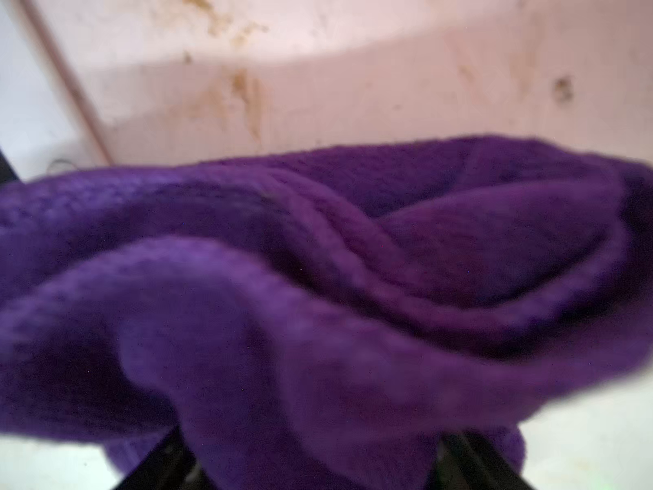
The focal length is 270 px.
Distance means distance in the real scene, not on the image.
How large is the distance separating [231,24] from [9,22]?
5.6cm

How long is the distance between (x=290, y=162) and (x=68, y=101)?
0.205ft

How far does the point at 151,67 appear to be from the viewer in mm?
70

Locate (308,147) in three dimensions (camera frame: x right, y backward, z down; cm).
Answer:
(-0.5, -7.5, -2.5)

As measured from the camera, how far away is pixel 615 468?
106mm

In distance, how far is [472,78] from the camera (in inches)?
2.61

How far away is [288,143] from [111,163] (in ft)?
0.169

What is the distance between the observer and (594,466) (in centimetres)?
10.7

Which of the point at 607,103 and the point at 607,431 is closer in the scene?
the point at 607,103

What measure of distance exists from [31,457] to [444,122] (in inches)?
8.60

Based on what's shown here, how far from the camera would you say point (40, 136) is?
0.078 meters

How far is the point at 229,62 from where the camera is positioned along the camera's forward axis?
0.226ft

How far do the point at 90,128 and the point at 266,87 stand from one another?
5.1 centimetres

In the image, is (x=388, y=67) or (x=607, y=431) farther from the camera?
(x=607, y=431)

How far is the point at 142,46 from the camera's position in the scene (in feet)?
0.226

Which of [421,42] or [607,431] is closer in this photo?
[421,42]

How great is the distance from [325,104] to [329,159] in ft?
0.045

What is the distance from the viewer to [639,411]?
0.095 metres

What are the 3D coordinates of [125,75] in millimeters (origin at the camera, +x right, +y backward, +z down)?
(-52, -71, -41)

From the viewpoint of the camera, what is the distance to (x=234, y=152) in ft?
0.251

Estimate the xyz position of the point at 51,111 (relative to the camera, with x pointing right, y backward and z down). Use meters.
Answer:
(-0.075, -0.075, -0.034)
